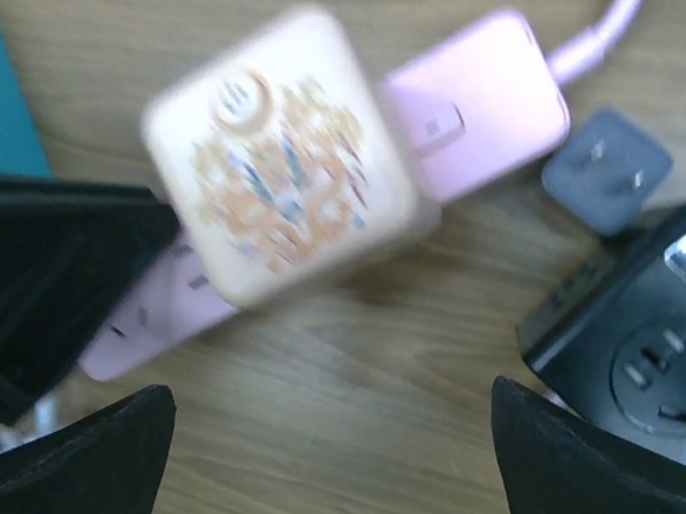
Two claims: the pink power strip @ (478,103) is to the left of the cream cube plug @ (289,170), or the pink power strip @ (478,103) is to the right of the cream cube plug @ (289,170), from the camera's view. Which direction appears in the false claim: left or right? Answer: Left.
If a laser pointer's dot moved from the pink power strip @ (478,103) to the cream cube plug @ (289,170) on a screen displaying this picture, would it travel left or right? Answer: Left.
